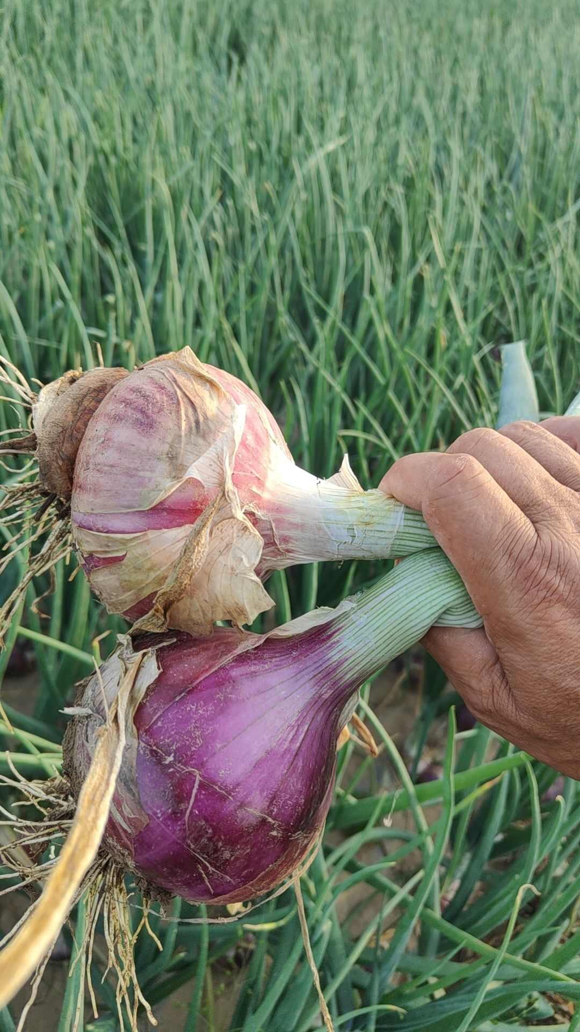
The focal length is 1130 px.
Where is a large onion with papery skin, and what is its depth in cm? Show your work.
Position in the image: (248, 736)
Edge pixels: (111, 853), (446, 559)
Size in pixels = √((446 - 111)² + (853 - 559)²) = 446 px
Real size ≈ 16.0 cm
Depth = focal length × real size / size in pixels = 1130 × 16.0 / 446 = 40.5 cm
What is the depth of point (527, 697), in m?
0.439
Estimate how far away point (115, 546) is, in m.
0.396
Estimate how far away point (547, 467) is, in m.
0.440
